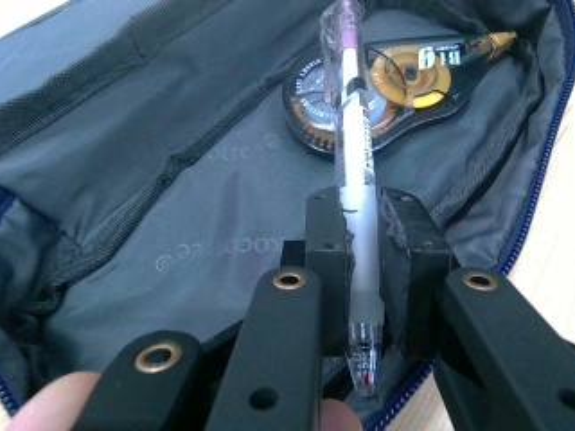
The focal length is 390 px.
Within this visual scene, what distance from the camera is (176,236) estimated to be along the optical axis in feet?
0.457

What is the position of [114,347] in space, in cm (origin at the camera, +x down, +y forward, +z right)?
(3.9, 11.9, -5.1)

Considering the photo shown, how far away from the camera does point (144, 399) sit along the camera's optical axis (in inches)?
2.09

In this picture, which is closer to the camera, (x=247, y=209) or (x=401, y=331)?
(x=401, y=331)

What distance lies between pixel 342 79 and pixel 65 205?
3.93 inches

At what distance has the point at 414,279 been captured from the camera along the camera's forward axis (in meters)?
0.074

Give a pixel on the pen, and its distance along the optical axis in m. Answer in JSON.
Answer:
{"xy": [354, 135], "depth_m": 0.107}

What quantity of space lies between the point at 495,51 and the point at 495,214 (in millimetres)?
76

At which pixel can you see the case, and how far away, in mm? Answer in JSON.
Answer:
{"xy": [119, 180], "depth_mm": 144}

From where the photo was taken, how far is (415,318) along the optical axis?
2.97 inches

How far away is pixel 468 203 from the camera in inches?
5.26

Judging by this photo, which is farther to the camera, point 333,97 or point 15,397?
point 333,97

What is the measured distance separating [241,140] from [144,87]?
0.126ft

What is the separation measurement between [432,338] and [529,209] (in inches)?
2.13

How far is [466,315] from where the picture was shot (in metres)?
0.062

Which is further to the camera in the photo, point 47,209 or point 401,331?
point 47,209

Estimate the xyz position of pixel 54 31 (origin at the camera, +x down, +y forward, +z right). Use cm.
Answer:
(-7.3, 16.2, -9.1)

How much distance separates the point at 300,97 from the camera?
5.71 inches

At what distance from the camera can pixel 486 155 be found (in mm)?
140

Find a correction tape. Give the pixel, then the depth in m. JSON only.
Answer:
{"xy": [406, 81], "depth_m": 0.147}
